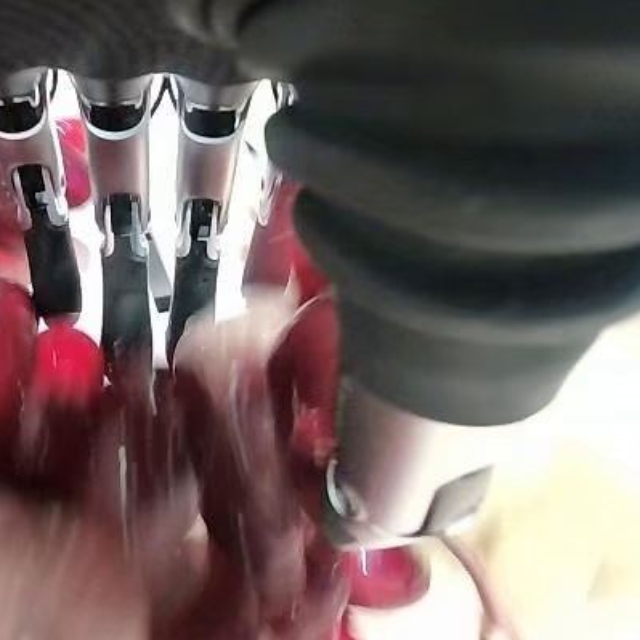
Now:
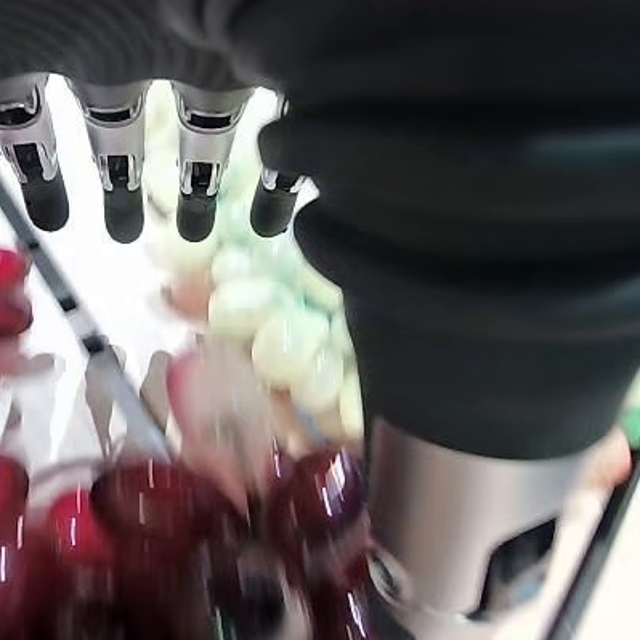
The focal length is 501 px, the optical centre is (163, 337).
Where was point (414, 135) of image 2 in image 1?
on the gripper
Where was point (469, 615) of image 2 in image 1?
moved
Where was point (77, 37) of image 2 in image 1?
on the gripper
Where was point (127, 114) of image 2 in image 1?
on the gripper
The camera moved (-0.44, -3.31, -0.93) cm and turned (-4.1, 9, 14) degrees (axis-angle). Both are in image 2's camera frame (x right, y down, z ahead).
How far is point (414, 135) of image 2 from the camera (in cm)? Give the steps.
Match in image 1: it moves with the camera, so can't triangulate
Estimated depth ≈ 5.1 cm
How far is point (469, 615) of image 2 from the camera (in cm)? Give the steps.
Match in image 1: it moved, so can't triangulate
Estimated depth ≈ 7.9 cm
